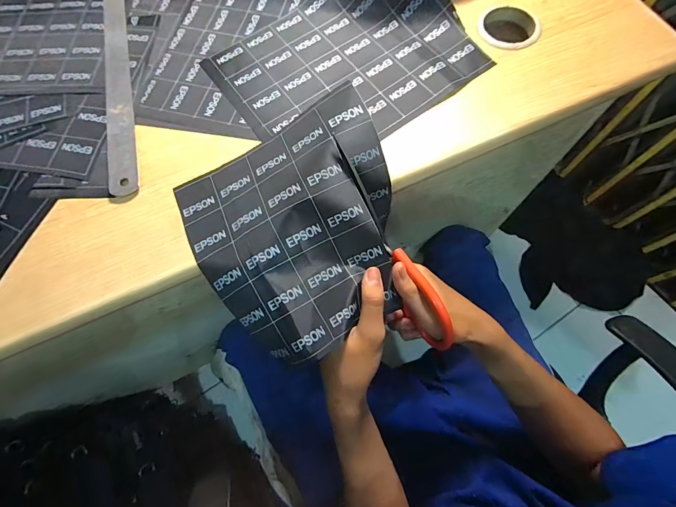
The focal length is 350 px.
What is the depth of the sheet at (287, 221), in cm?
30.2
